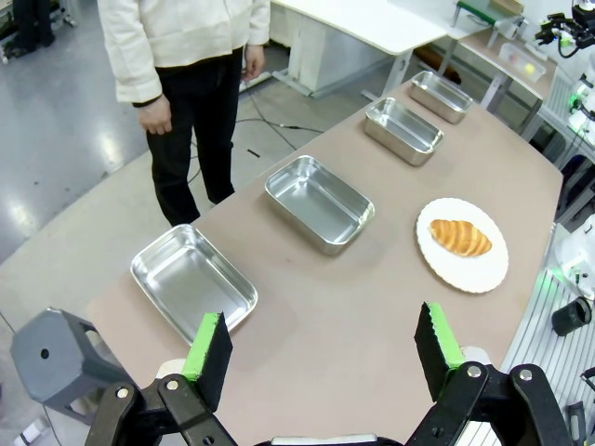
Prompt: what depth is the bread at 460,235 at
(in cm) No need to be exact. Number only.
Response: 61

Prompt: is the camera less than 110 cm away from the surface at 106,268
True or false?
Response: false

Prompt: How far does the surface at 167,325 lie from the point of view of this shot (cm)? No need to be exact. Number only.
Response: 48

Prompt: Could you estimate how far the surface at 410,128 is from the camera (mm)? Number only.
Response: 812

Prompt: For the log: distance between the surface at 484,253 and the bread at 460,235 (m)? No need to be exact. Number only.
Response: 0.08

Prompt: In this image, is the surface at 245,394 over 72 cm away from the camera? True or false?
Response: false

